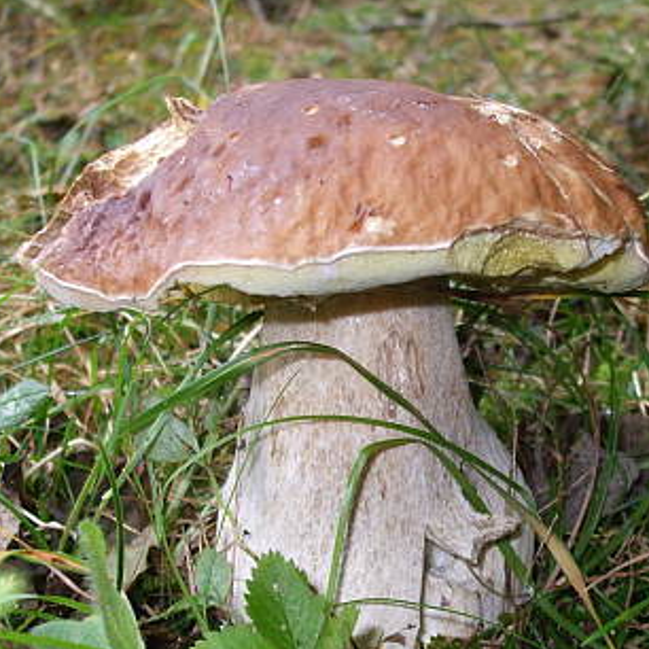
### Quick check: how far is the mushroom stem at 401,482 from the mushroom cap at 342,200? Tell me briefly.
Approximately 80 millimetres.

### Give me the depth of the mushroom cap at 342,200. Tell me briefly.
About 268 millimetres.

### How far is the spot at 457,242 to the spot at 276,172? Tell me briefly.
roughly 38 millimetres

